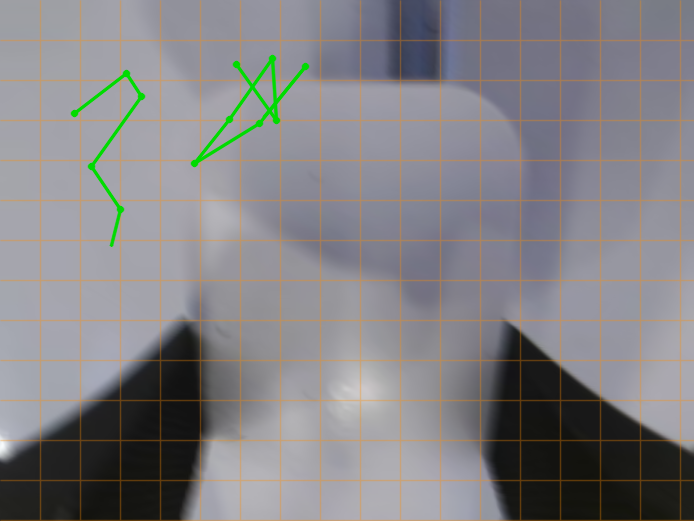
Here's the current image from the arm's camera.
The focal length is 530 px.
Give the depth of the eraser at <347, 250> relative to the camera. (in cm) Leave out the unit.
10.3

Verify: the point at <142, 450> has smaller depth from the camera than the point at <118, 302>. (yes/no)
yes

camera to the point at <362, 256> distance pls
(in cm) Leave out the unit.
10.4

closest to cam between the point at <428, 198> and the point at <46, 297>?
point at <428, 198>

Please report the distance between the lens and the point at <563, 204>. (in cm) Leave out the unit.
18.3

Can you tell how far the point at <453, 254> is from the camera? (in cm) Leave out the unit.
10.4

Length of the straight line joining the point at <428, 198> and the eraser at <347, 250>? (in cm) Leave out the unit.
1.9

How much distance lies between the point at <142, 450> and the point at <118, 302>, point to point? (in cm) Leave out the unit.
10.3

